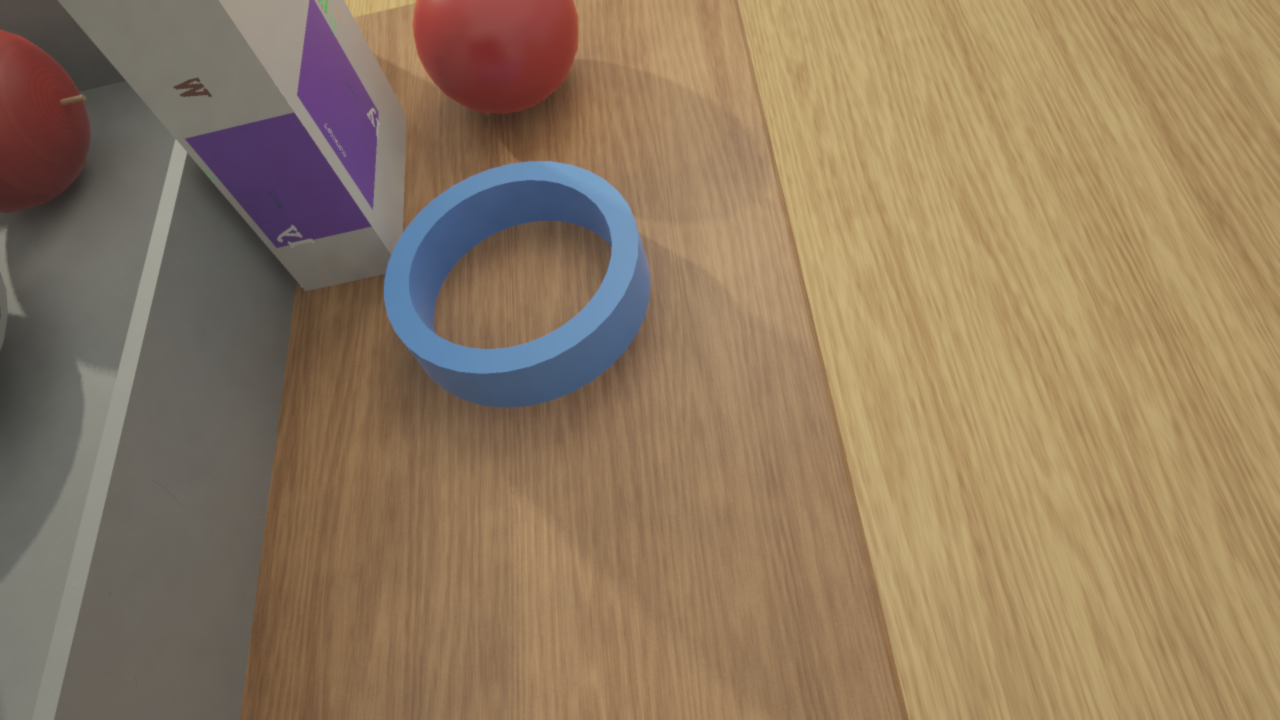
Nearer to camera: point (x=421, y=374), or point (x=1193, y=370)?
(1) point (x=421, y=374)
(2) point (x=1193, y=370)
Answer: 1
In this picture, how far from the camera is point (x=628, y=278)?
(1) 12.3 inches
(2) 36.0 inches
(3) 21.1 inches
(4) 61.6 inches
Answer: 1
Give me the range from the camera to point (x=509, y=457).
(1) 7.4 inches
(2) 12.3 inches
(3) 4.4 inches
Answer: 2
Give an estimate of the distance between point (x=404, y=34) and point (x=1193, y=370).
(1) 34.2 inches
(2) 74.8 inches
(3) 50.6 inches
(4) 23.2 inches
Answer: 1
